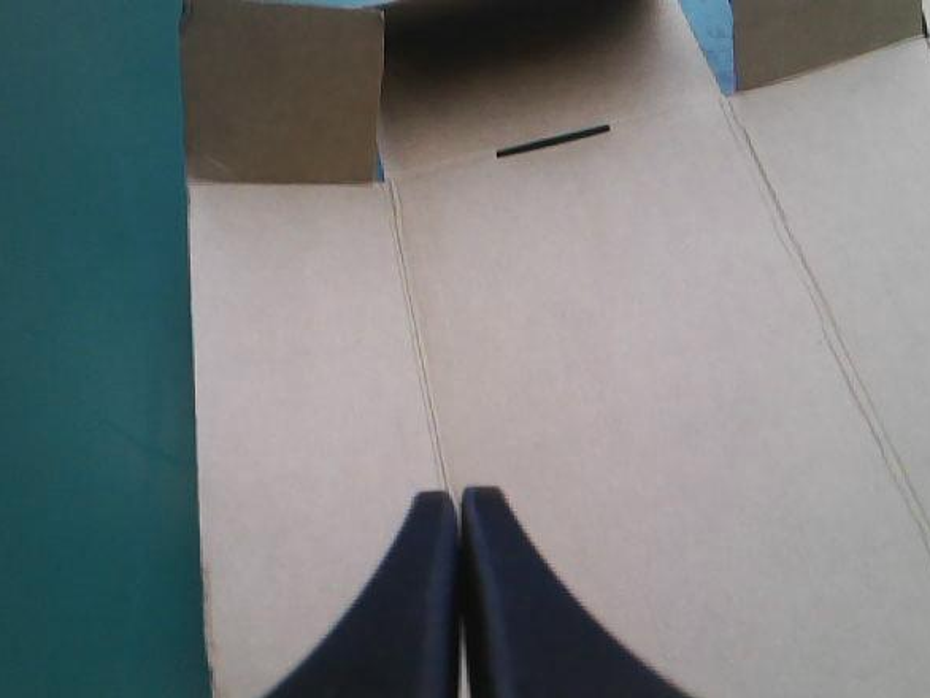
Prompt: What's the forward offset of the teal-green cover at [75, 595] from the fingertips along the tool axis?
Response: 16.2cm.

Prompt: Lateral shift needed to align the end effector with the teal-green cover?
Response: Left 15.0cm.

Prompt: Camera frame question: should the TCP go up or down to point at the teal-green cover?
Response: Down.

